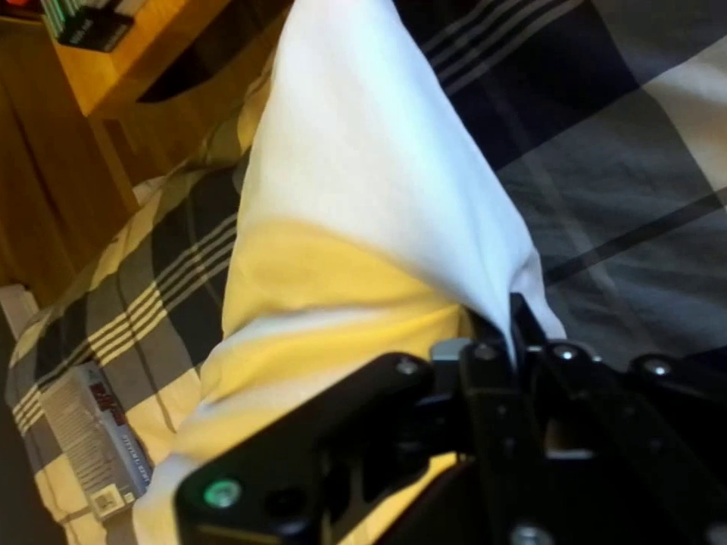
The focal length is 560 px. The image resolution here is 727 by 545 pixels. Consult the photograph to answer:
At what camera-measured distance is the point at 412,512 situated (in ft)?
0.276

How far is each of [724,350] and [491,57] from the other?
0.753ft

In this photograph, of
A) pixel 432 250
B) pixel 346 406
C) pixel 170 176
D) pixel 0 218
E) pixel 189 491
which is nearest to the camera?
pixel 189 491

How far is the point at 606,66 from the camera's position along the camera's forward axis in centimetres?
32.1

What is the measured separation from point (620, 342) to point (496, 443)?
293 millimetres

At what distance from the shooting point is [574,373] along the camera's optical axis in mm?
118

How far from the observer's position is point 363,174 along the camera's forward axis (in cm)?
17.0

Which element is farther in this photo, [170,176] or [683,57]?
[170,176]

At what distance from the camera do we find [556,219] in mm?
353

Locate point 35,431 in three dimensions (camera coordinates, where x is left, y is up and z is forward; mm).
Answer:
(446, -217, 781)

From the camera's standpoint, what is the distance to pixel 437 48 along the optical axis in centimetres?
37.9

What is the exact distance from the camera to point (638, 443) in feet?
0.287

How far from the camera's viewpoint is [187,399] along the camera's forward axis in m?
0.583

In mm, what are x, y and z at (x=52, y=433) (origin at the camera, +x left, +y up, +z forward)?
(408, -212, 751)

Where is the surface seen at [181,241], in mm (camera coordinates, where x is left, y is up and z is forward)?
(178, 31, 553)

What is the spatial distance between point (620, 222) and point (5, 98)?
2.220m

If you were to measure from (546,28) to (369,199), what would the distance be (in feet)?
0.776

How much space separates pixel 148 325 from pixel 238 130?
0.774ft

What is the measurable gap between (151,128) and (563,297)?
1.454 m

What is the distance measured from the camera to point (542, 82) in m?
0.343

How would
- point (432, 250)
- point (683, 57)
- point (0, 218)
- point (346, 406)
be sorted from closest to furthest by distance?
point (346, 406), point (432, 250), point (683, 57), point (0, 218)

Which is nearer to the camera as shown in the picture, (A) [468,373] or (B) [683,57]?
(A) [468,373]

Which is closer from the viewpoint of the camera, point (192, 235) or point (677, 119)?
point (677, 119)
